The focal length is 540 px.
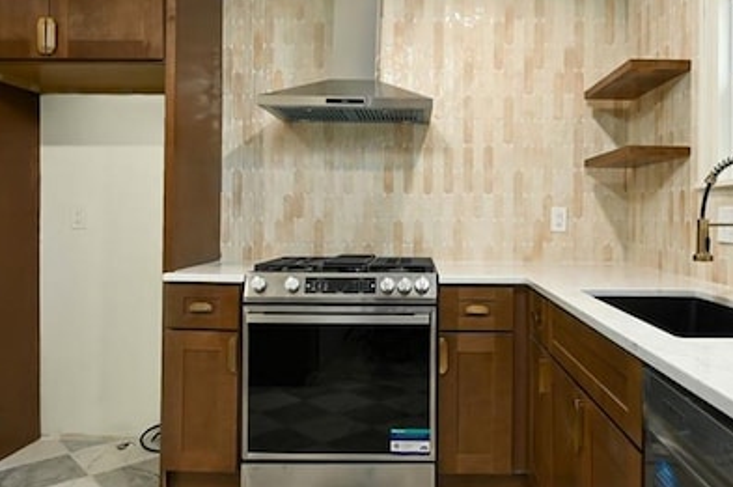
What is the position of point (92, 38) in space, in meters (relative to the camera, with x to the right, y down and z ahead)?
(-1.10, -0.84, 2.27)

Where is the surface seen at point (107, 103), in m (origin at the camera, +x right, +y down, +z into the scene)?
(-1.29, -0.71, 2.83)

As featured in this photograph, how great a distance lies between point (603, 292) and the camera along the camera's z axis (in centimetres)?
174

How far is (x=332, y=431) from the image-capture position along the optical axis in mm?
2197

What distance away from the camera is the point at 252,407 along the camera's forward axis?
7.32 feet

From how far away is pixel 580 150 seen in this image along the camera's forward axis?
269 centimetres

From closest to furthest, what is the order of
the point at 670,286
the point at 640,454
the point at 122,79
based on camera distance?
the point at 640,454
the point at 670,286
the point at 122,79

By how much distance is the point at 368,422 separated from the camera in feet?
7.16

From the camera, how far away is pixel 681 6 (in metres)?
2.06

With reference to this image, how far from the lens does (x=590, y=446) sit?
1381 millimetres

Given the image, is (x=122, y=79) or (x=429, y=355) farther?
(x=122, y=79)

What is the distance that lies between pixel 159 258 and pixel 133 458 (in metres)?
0.95

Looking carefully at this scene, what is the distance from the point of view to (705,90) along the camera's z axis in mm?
1881

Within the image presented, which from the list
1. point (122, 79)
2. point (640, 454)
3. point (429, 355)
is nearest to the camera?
point (640, 454)

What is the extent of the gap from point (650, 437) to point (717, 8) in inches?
64.3

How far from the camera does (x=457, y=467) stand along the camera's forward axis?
2.19 meters

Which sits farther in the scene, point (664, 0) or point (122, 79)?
point (122, 79)

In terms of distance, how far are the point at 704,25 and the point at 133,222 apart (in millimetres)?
2727

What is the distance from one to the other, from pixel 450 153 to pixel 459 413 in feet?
4.21

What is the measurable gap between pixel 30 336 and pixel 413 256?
1954 mm

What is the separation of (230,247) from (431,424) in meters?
1.38

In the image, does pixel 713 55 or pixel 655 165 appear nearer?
pixel 713 55

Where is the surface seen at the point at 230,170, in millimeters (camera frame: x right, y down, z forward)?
(-689, -382, 2864)
